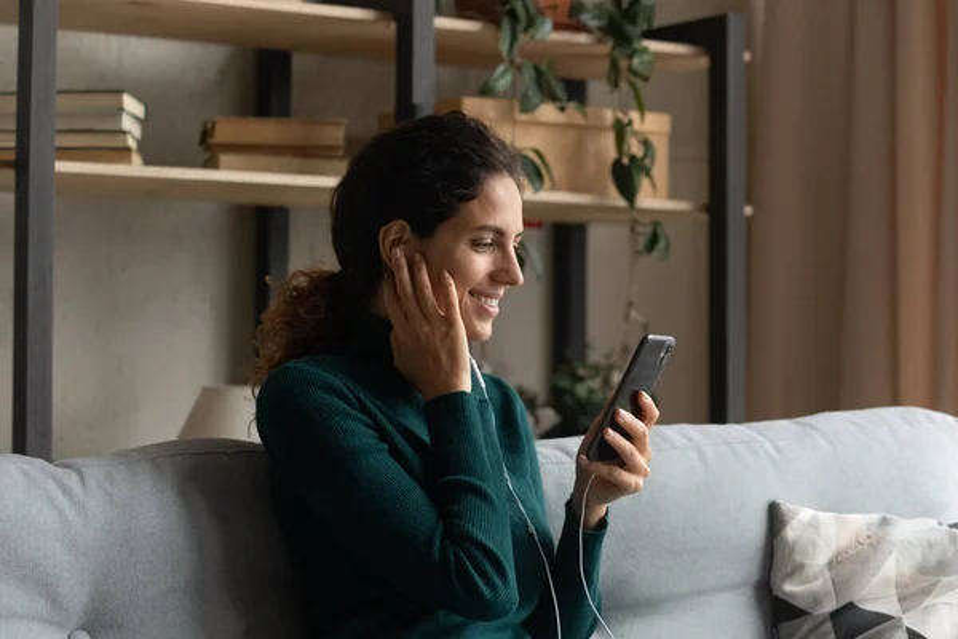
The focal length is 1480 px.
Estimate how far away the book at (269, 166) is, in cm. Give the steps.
Edges: (207, 160), (346, 167)
True size ≈ 24.1 cm
Size in the image = sqrt((346 - 207)^2 + (167 - 160)^2) = 139 px
Distance = focal length * true size / size in the image = 1480 * 24.1 / 139 = 256.6 cm
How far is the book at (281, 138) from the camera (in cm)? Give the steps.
Edges: (200, 135), (346, 138)
True size ≈ 25.2 cm
Size in the image = sqrt((346 - 200)^2 + (138 - 135)^2) = 146 px
Distance = focal length * true size / size in the image = 1480 * 25.2 / 146 = 255.5 cm
